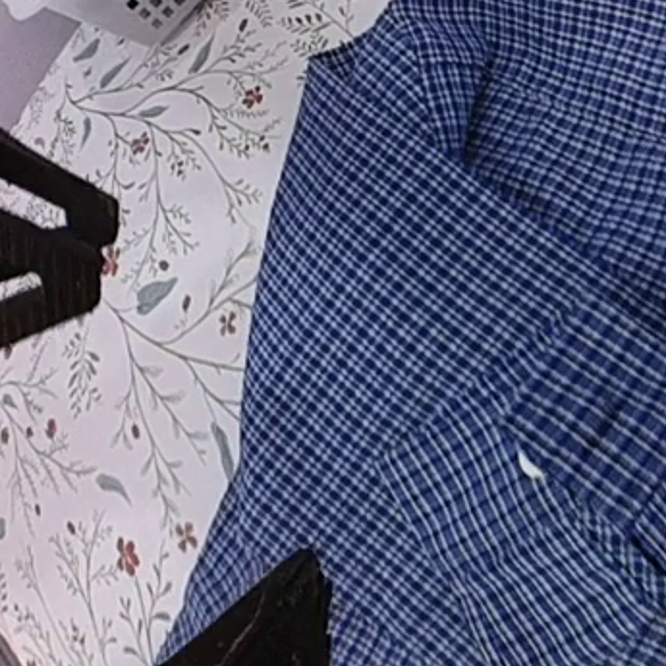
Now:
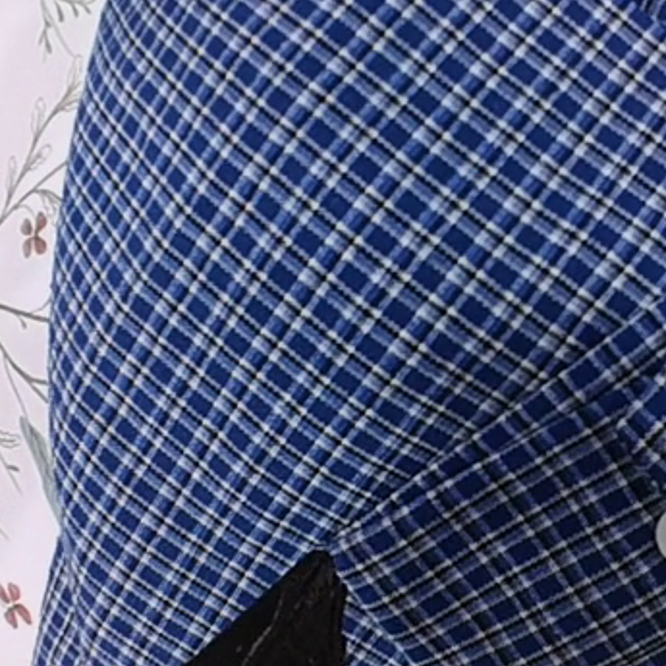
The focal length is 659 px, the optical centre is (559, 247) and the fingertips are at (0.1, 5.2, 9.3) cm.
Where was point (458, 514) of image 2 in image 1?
[440, 446]
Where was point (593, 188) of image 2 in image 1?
[496, 294]
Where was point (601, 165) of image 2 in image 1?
[502, 283]
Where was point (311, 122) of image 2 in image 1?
[375, 267]
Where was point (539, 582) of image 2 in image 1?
[472, 481]
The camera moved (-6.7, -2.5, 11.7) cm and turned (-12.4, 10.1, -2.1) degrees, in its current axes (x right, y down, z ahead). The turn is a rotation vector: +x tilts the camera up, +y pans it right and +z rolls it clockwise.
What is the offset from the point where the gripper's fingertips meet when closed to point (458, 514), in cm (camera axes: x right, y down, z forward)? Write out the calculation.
Same point in image 1: (440, 446)
Lens distortion: large, but it mostly cancels out here
With the camera's turn undone = (440, 446) rotated by (12.4, -10.1, 2.1) degrees = (317, 297)
Shift in y = 297 - 514 = -217 px
Pixels from centre = 297 - 247 = 50 px
Depth = (focal length * move down - pixels from centre * move ahead) / shift = (659 * (-2.5) - 50 * 11.7) / (-217) = (-1647.5 - 585) / (-217) = -2232.5 / (-217) = 10.3 cm
Right of the camera ~ -1.7 cm
Down from the camera ~ 4.4 cm
From the fingertips = (right, down, depth) - fingertips = (-1.7, 4.4, 10.3) - (0.1, 5.2, 9.3) = (-1.8, -0.8, 1.0) cm
Would closing now pinch that exact spot? maybe
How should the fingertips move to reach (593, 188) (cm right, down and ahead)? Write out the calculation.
Same point in image 1: (496, 294)
Lens distortion: small
With the camera's turn undone = (496, 294) rotated by (12.4, -10.1, 2.1) degrees = (375, 145)
Shift in x = 375 - 593 = -218 px
Pixels from centre = 375 - 559 = -184 px
Depth = (focal length * move right - pixels from centre * move ahead) / shift = (659 * (-6.7) - (-184) * 11.7) / (-218) = (-4415.3 - (-2152.8)) / (-218) = -2262.5 / (-218) = 10.4 cm
Right of the camera = (x - centre x) * depth / focal length = (593 - 559) * 10.4 / 659 = 0.5 cm
Down from the camera = (y - centre y) * depth / focal length = (188 - 247) * 10.4 / 659 = -0.9 cm
From the fingertips = (right, down, depth) - fingertips = (0.5, -0.9, 10.4) - (0.1, 5.2, 9.3) = (0.4, -6.1, 1.1) cm
Would closing now pinch that exact spot? no
